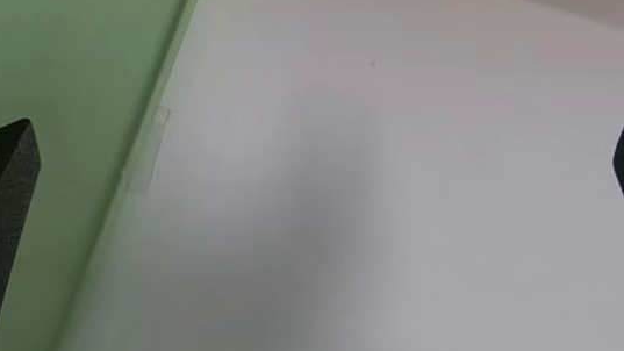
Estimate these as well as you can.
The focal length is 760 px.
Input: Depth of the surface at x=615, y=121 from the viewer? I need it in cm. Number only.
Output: 27.9
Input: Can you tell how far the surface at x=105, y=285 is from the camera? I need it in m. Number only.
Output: 0.222
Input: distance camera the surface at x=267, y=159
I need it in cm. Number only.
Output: 24.6
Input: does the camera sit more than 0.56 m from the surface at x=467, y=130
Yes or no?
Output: no
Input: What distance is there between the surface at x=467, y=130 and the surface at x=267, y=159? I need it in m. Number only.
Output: 0.071
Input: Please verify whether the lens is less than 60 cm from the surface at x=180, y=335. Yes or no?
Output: yes
